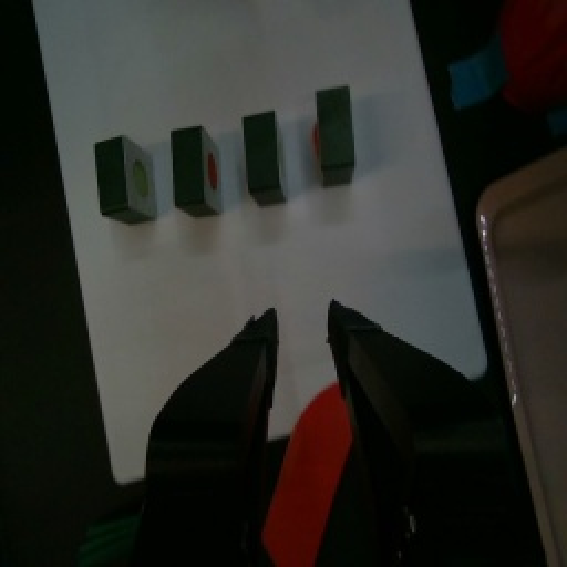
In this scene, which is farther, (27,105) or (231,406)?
(27,105)

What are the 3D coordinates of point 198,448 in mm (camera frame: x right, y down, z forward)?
(-18, 25, 71)

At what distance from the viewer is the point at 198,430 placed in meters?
0.073

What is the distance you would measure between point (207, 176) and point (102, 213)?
0.237ft

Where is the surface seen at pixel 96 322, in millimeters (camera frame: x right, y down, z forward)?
(-143, 21, 259)

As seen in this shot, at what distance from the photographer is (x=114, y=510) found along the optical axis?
0.254m

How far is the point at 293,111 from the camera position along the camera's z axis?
0.797 ft

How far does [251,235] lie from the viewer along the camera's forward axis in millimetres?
245

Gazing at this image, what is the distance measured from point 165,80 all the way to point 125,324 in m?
0.139

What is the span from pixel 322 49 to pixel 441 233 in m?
0.126

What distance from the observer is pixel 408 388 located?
0.082m

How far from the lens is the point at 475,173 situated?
0.228m

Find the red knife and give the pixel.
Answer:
[308,477]

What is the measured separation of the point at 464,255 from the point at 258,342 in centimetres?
17.4

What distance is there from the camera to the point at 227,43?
0.250 metres

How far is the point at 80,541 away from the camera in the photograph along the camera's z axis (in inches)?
10.11

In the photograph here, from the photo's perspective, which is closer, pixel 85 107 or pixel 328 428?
pixel 328 428

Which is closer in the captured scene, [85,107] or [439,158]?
[439,158]
